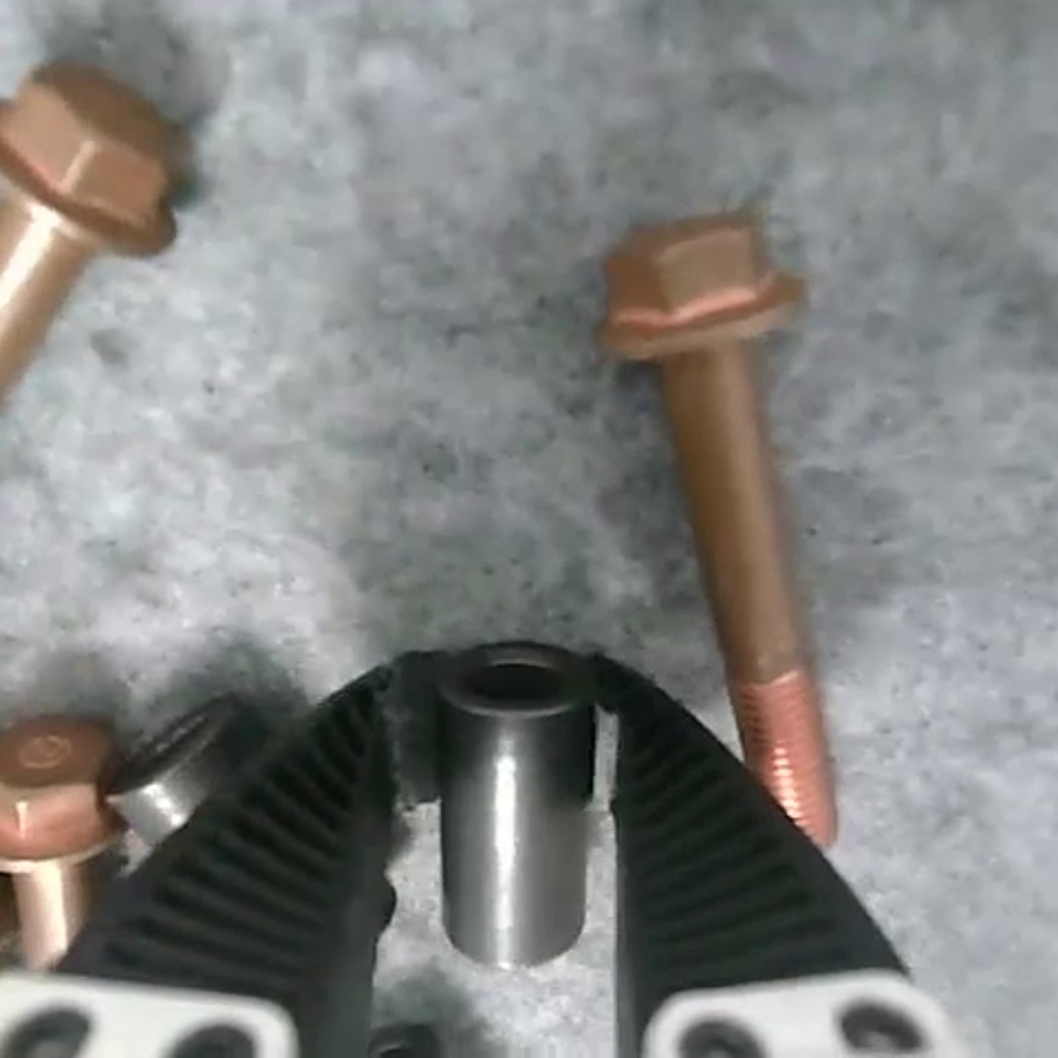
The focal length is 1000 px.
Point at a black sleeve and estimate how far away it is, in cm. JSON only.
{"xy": [514, 847], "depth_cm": 10.5}
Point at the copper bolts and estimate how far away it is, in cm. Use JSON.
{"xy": [724, 508], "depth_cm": 9.8}
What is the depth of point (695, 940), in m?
0.09
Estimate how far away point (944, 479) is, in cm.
10.4
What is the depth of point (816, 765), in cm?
11.0
